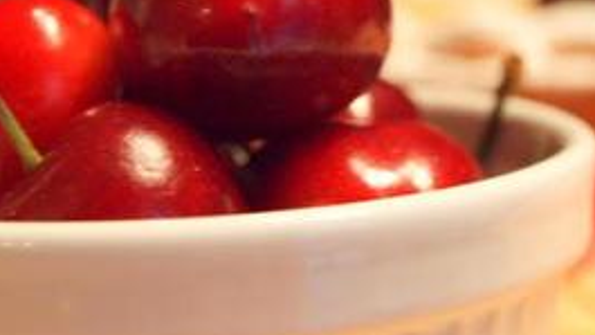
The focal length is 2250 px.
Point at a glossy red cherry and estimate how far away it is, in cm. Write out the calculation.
Pixel: (250, 16)
Edges: (111, 28), (387, 3)
Size in the image = sqrt((387 - 111)^2 + (28 - 3)^2) = 277 px
True size: about 2.5 cm
Depth = focal length * true size / size in the image = 2250 * 2.5 / 277 = 20.3 cm
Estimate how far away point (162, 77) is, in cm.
20.0
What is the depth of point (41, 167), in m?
0.191
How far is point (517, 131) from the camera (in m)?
0.233
